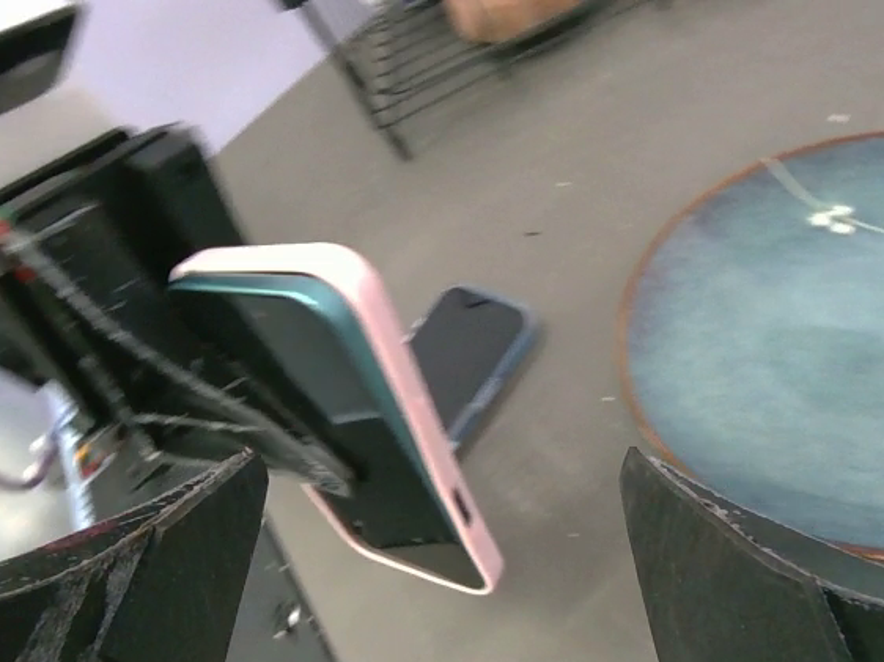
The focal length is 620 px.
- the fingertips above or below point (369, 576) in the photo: Above
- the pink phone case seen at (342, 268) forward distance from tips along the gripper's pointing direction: 1.6 inches
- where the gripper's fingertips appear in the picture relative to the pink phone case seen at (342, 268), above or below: Below
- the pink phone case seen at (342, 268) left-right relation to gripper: Left
